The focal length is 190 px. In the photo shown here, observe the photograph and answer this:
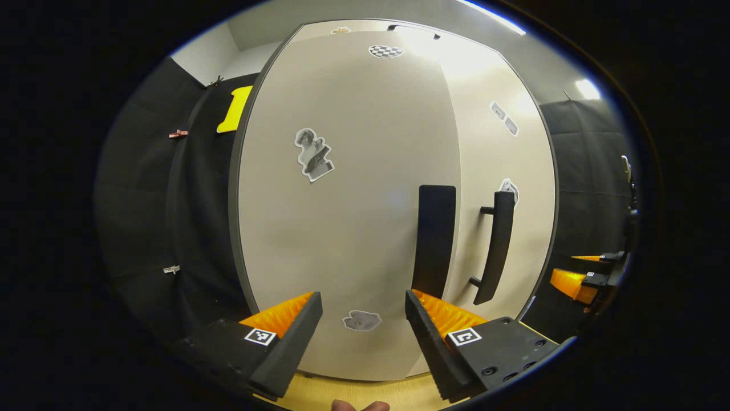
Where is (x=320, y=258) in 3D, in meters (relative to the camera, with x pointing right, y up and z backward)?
(-0.046, -0.061, -0.184)

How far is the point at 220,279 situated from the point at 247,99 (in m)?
0.909

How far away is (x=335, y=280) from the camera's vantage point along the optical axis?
7.29 inches

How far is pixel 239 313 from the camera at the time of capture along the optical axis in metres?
0.653

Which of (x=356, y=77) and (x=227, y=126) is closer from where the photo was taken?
(x=356, y=77)

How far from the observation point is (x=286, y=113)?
0.574 feet

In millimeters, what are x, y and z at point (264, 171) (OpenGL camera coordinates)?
(-110, 46, -178)

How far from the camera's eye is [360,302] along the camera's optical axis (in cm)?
18.8

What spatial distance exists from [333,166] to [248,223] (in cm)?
12.1

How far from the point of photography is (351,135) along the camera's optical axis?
6.94 inches

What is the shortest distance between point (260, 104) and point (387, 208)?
0.719 feet

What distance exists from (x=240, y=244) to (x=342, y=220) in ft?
0.427

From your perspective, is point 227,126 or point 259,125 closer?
point 259,125

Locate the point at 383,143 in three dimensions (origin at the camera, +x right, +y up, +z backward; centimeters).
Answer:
(2.0, 7.6, -17.7)

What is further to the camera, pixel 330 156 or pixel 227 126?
pixel 227 126

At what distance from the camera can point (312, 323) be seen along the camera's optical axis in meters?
0.106

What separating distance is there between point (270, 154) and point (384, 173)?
12.9 centimetres

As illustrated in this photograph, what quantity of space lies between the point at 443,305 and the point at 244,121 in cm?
30.4

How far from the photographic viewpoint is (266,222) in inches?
7.11

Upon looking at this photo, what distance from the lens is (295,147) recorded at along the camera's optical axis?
17.8cm

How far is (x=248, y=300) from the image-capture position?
0.184 metres
